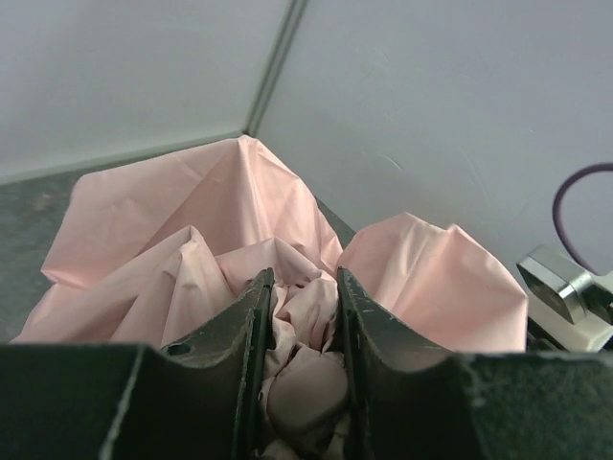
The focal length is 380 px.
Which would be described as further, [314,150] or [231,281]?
[314,150]

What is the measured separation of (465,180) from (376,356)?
2.399 ft

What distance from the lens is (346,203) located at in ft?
2.957

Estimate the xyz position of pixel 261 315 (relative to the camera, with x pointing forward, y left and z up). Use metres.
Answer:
(0.099, 0.014, -0.022)

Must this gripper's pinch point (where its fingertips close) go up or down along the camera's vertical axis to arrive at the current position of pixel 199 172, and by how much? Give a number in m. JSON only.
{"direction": "up", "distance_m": 0.053}

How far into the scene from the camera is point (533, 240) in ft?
2.268

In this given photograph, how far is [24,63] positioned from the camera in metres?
0.503

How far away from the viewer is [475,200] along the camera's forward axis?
2.385 ft

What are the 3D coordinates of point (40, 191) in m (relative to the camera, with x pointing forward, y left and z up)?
(0.580, 0.424, 0.062)

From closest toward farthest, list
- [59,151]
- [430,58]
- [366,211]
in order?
[59,151]
[430,58]
[366,211]

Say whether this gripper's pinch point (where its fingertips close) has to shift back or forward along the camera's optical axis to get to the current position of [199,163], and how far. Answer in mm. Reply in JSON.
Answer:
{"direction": "forward", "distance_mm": 69}

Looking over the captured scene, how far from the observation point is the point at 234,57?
78.3 centimetres

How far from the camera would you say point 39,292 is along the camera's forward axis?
476mm

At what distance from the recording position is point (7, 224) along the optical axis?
0.519m

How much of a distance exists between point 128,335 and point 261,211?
0.292 feet

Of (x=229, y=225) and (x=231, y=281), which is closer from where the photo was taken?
(x=231, y=281)

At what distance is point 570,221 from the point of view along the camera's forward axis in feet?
2.119

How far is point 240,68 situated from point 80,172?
0.394 meters

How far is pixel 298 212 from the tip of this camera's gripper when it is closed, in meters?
0.075

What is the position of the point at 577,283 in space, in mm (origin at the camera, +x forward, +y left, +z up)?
(232, -166, -33)

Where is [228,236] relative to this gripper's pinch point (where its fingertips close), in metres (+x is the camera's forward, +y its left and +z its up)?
(0.054, 0.043, 0.017)

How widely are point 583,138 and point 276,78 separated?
0.637 m

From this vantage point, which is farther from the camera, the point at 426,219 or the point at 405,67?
the point at 426,219

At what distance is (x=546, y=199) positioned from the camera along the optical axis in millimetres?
656

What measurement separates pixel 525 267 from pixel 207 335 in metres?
0.244

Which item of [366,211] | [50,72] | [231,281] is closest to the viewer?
[231,281]

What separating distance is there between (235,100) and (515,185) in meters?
0.627
